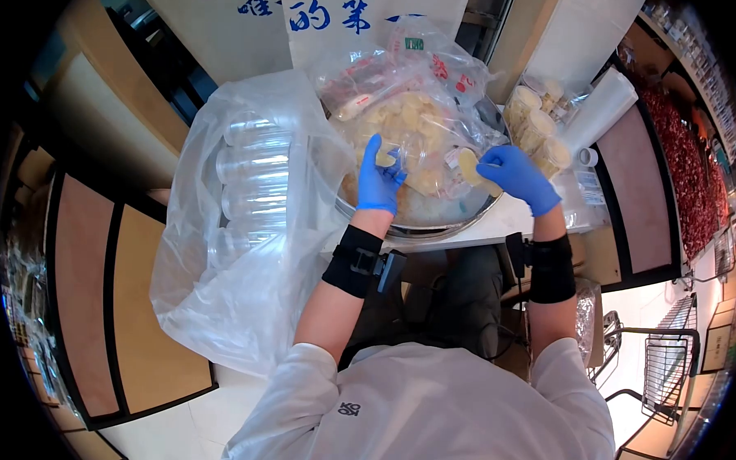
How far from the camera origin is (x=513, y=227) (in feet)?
1.618

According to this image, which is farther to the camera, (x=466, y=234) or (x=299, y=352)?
(x=466, y=234)

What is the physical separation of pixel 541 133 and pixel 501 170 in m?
0.200

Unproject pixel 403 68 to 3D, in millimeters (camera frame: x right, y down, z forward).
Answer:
(80, -382, 502)

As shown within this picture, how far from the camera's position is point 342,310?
0.359 m

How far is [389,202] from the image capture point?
0.387 metres

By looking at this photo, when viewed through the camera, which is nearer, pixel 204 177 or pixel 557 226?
pixel 557 226

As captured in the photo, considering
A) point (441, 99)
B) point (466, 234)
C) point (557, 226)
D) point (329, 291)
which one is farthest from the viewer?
point (441, 99)

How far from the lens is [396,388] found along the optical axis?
254 millimetres

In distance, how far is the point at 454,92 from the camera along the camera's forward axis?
1.914 ft

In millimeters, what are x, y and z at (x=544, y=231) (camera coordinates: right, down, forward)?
(241, 3, 283)

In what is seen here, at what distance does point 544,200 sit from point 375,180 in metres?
0.248

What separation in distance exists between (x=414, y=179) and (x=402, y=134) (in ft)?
0.346

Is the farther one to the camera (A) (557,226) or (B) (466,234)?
(B) (466,234)

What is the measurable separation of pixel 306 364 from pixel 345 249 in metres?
0.183

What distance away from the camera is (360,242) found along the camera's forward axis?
39.0 centimetres

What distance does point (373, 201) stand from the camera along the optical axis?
37.7cm

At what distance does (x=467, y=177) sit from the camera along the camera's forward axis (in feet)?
1.295

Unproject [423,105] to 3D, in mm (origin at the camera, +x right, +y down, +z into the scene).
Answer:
(119, -271, 489)

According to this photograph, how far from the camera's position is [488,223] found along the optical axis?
502 mm

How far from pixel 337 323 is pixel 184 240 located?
0.325m

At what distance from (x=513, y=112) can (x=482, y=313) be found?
1.573 feet

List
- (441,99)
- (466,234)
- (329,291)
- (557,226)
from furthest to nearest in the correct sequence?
1. (441,99)
2. (466,234)
3. (329,291)
4. (557,226)
